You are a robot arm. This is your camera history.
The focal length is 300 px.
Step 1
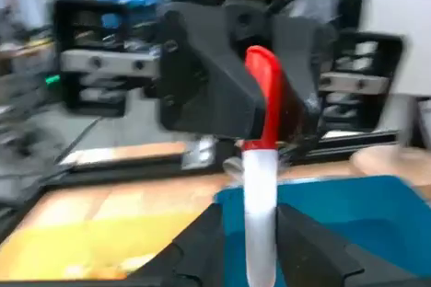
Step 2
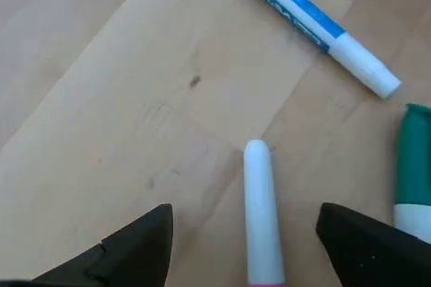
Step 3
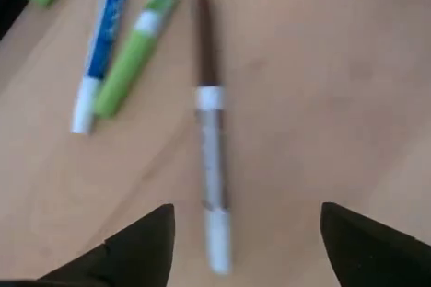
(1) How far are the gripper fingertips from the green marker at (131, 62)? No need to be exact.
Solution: 95 millimetres
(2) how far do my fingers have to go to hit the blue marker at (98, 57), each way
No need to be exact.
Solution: 70 millimetres left, 54 millimetres up, 60 millimetres forward
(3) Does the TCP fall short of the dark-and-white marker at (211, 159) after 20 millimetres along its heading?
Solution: yes
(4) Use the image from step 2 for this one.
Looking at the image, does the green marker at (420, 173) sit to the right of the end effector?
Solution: yes
